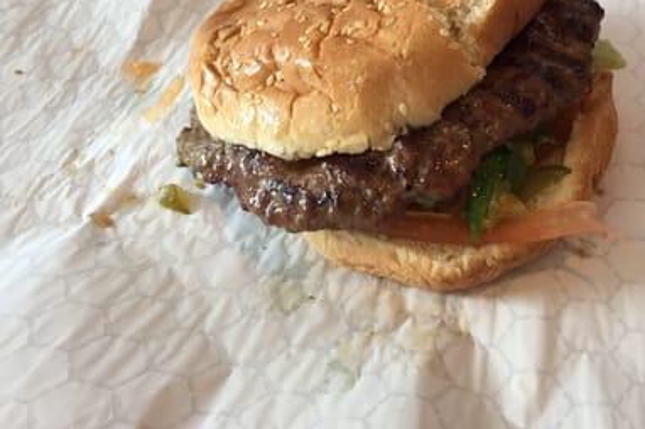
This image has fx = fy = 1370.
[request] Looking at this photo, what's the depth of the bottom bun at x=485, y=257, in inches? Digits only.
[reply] 14.6
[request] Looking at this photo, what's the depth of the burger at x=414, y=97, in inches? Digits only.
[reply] 14.1
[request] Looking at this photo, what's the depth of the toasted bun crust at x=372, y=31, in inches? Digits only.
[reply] 14.4
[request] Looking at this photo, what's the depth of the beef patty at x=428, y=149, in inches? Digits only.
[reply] 14.1
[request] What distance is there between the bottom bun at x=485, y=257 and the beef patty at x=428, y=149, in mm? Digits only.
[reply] 35
